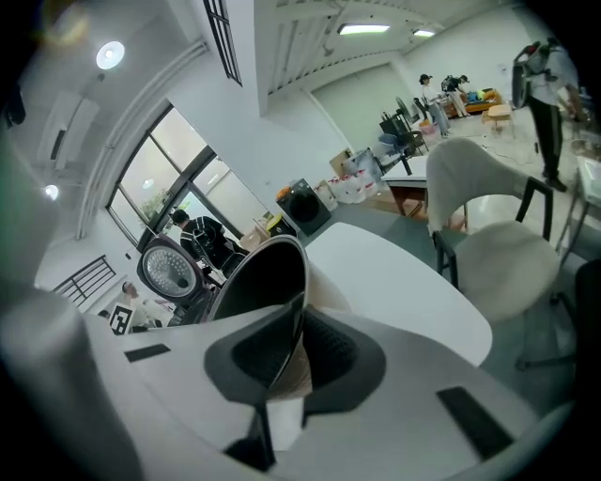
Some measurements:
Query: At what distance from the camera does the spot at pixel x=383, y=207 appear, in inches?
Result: 68.6 in
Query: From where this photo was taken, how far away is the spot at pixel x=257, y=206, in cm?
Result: 315.3 cm
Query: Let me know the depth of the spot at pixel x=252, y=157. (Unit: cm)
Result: 258.0 cm
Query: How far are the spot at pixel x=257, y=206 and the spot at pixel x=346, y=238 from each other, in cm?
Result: 301.4 cm
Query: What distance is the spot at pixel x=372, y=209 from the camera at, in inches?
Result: 74.3 in
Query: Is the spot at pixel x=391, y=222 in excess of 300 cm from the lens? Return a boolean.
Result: false
